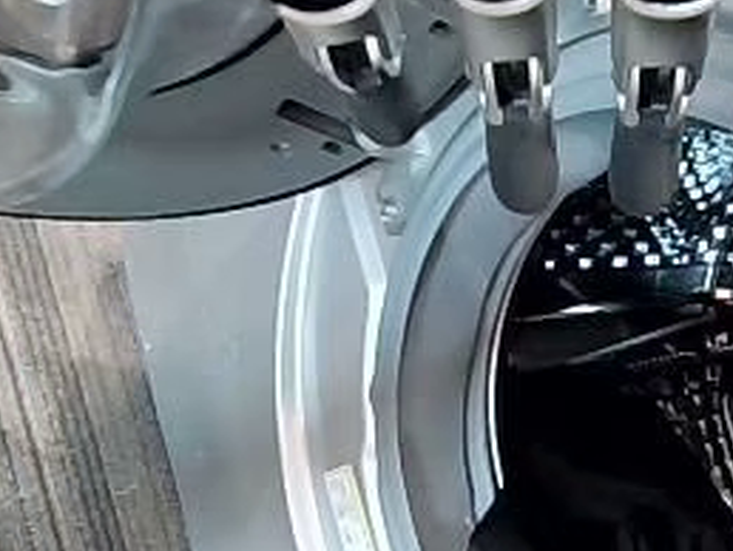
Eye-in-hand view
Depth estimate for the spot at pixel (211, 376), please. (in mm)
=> Approx. 544 millimetres
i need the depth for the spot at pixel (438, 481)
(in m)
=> Approx. 0.436 metres
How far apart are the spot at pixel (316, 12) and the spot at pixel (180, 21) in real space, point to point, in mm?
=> Approx. 199 millimetres
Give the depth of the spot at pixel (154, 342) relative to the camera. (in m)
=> Approx. 0.606 metres
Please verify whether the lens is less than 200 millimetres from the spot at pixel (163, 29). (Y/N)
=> N
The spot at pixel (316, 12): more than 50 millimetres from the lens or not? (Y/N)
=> Y
